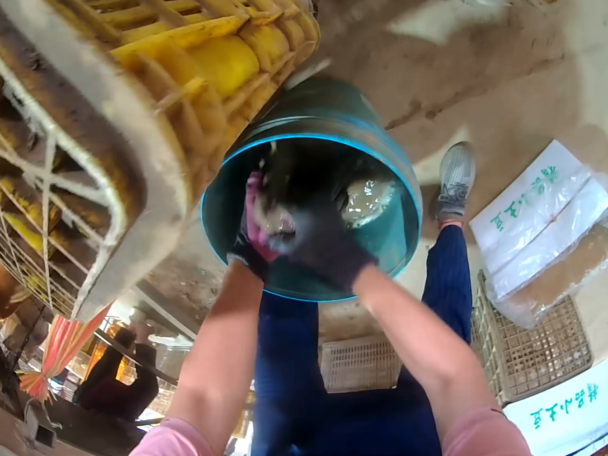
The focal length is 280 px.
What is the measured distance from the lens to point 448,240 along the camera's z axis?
0.619 meters

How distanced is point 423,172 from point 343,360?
0.970m

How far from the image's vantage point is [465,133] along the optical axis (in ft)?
1.855

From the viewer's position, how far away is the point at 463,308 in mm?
516

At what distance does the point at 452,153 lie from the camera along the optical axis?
0.608 metres

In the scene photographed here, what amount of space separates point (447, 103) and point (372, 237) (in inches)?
14.38

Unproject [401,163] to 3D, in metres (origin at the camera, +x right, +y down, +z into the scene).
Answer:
(0.114, -0.074, 0.304)

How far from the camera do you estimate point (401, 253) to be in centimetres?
40.6

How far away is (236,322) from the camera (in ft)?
1.078

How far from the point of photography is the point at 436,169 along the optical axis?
2.154 feet

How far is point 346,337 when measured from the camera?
1.344m

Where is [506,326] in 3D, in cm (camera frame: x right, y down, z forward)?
(65.8, 32.2, 68.4)

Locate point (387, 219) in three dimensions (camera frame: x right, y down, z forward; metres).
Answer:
(0.150, -0.015, 0.485)

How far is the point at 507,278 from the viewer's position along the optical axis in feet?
1.709
